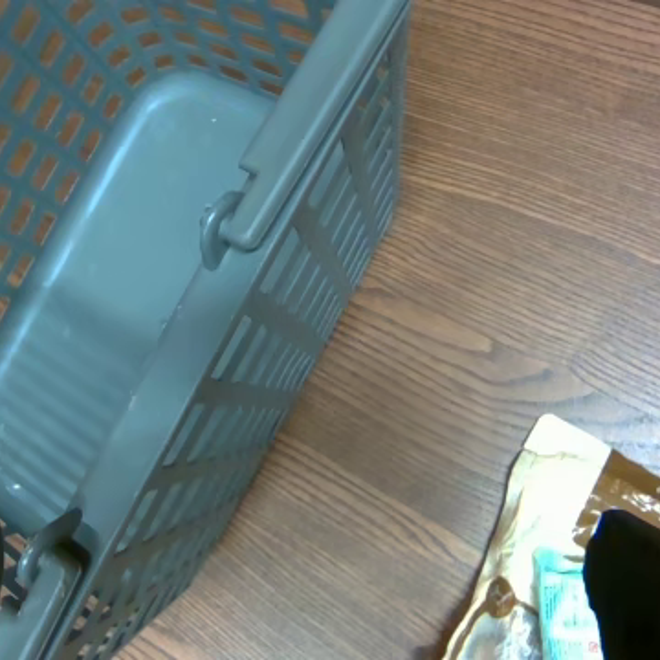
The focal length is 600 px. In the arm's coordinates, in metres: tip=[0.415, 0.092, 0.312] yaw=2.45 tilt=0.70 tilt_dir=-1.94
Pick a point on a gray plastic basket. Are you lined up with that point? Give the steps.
Gray plastic basket: at (41, 213)
Where the gripper would land if it went straight down: (399, 475)
Error right in the image ≈ -0.252 m
Error up in the image ≈ 0.188 m
Image right, in the arm's axes = (cos(yaw), sin(yaw)) = (cos(2.45), sin(2.45)) = (-0.770, 0.638)
Image up, in the arm's axes = (-sin(yaw), cos(yaw)) = (-0.638, -0.770)
Move = error right * image right + error up * image up = -0.252 * (-0.770, 0.638) + 0.188 * (-0.638, -0.770) = (0.074, -0.306) m
New position = tip + move = (0.415, 0.092) + (0.074, -0.306) = (0.489, -0.214) m
Distance to move = sqrt(0.074^2 + (-0.306)^2) = 0.315 m
Lined up (within 0.02 m)? 0.315 >= 0.02, so no
